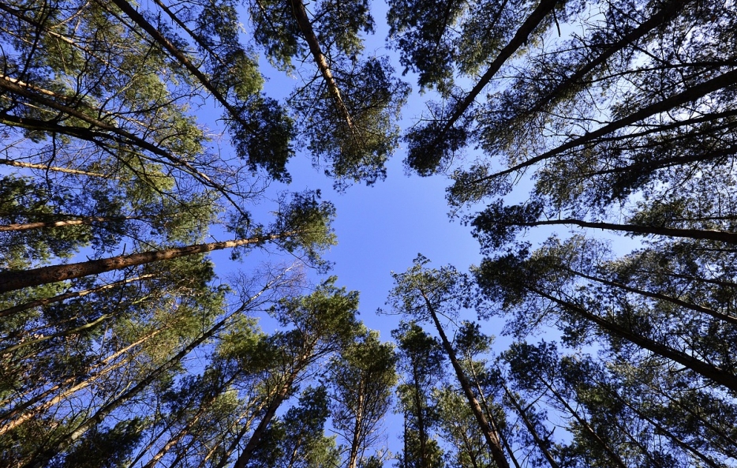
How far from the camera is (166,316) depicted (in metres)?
9.23

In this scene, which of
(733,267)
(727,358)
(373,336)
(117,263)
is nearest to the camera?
(117,263)

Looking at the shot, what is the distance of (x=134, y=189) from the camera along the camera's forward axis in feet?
31.5

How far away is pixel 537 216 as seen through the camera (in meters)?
9.50

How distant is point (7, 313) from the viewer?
580 centimetres

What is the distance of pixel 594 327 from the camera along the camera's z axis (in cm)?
971

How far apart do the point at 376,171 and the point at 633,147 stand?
6681mm

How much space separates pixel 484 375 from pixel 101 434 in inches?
505

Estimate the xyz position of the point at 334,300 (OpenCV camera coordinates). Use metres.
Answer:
(-1.33, 2.57, 11.15)

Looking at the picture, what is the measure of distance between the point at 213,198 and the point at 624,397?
573 inches

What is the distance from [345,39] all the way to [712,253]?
1257 centimetres

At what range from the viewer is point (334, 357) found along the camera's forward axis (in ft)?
37.6

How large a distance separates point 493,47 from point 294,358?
37.6 ft

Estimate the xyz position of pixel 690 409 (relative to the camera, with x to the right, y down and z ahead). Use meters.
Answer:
(9.60, 5.22, 8.58)

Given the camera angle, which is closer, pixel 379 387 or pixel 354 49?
pixel 354 49

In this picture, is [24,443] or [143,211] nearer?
[24,443]

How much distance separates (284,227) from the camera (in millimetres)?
10273

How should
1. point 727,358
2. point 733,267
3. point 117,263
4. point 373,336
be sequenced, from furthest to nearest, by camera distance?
point 373,336
point 733,267
point 727,358
point 117,263

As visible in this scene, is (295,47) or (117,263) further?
(295,47)

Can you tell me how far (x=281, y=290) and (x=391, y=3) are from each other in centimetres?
984

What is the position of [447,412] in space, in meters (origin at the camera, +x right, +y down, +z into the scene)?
(3.04, 6.83, 11.02)

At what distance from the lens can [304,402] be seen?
10297 millimetres

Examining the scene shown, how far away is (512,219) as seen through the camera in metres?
9.93
